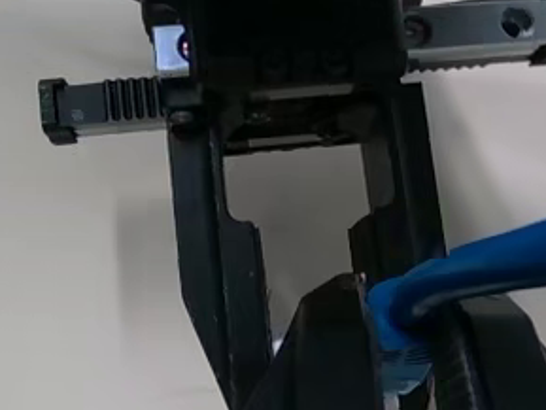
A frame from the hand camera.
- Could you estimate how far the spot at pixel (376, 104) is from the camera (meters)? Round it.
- It's 0.14 meters away.
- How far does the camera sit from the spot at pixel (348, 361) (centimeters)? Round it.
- Somewhere near 7 centimeters.
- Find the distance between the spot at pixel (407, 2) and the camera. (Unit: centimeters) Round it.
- That's 14 centimeters.
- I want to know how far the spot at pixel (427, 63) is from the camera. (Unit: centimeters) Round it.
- It's about 14 centimeters away.
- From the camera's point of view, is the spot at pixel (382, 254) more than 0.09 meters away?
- yes
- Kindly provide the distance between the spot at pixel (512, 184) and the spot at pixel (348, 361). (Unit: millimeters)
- Roughly 152 millimeters.
